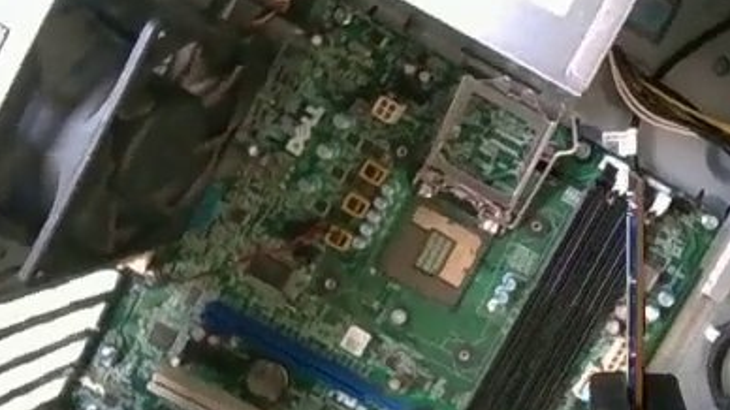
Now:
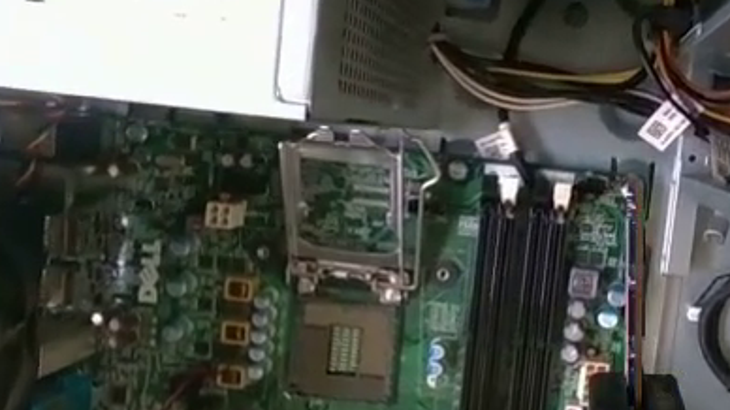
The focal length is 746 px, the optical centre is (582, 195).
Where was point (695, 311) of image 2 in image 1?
[714, 333]
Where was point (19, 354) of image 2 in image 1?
[209, 160]
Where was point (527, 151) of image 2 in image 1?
[640, 157]
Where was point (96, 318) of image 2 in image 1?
[253, 150]
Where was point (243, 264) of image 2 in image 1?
[381, 153]
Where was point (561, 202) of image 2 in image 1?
[657, 209]
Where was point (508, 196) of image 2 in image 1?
[619, 188]
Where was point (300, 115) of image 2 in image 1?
[578, 93]
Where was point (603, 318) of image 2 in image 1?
[648, 310]
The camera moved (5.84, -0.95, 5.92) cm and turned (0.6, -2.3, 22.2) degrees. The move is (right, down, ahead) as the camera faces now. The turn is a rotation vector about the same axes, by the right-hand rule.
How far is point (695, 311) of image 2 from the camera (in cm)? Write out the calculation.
Same point in image 1: (714, 333)
Lens distortion: small
Without the rotation = (714, 333) rotated by (-0.6, 2.3, -22.2) degrees = (789, 276)
Disparity in x = 789 − 695 = 94 px
Pixels from centre = 789 − 582 = 207 px
Depth = (focal length × move right − pixels from centre × move ahead) ÷ disparity = (746 × 5.84 − 207 × 5.92) ÷ 94 = (4356.64 − 1225.44) ÷ 94 = 3131.2 ÷ 94 = 33.3 cm
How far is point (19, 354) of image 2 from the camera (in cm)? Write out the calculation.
Same point in image 1: (209, 160)
Lens distortion: too large to triangulate
Depth ≈ 25.3 cm
